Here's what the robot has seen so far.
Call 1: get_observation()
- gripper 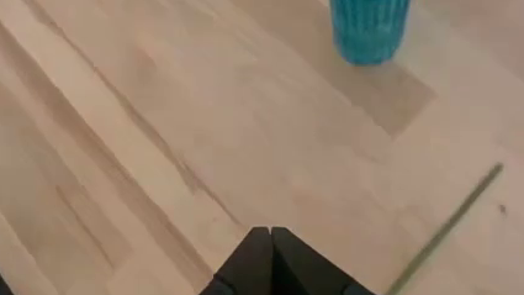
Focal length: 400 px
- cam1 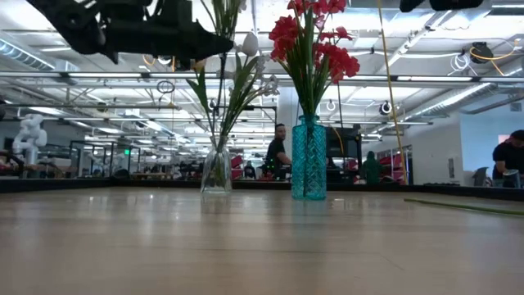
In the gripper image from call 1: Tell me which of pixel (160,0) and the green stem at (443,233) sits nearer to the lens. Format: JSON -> {"value": "green stem at (443,233)"}
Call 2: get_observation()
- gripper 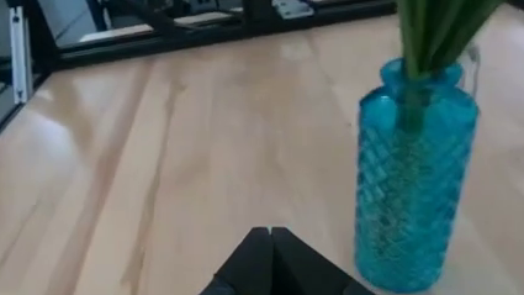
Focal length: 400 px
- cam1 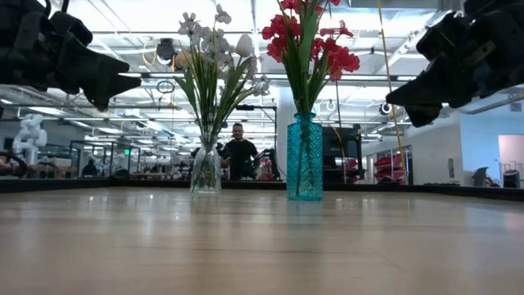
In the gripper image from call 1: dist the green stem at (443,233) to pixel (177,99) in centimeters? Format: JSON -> {"value_cm": 25.8}
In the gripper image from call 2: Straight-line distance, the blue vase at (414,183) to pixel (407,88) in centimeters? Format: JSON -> {"value_cm": 4.7}
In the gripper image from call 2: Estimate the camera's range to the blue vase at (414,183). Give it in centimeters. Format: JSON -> {"value_cm": 19.9}
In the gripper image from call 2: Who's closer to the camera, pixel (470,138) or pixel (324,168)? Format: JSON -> {"value": "pixel (470,138)"}
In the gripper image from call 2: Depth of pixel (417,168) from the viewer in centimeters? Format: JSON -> {"value_cm": 19.3}
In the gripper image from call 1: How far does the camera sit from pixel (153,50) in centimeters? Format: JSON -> {"value_cm": 39.8}
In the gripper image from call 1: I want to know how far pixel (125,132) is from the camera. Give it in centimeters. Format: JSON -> {"value_cm": 39.0}
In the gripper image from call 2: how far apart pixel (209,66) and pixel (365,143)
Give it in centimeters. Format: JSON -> {"value_cm": 41.4}
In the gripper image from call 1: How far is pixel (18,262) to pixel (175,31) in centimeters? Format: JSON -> {"value_cm": 29.0}
